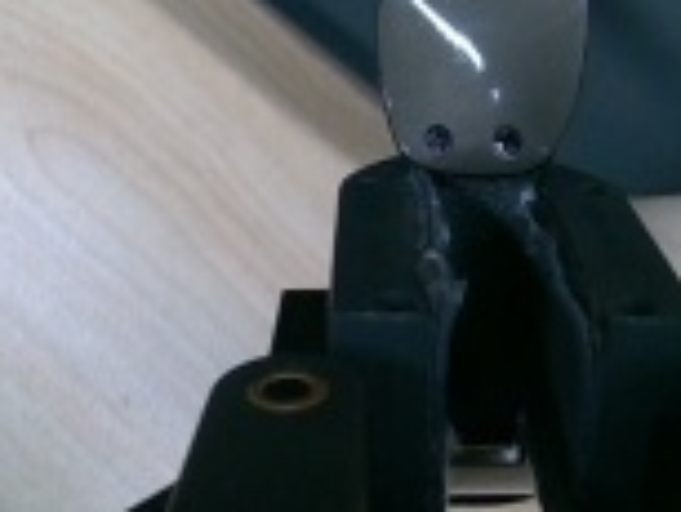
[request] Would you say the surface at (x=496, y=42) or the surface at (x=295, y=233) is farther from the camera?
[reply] The surface at (x=295, y=233).
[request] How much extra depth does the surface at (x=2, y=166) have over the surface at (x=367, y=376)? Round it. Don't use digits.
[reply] Fifteen centimetres.
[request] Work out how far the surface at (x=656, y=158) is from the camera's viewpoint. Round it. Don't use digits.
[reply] Twenty-two centimetres.
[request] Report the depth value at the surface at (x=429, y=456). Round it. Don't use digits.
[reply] Eight centimetres.
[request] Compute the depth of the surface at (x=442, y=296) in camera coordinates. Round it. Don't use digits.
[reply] Nine centimetres.
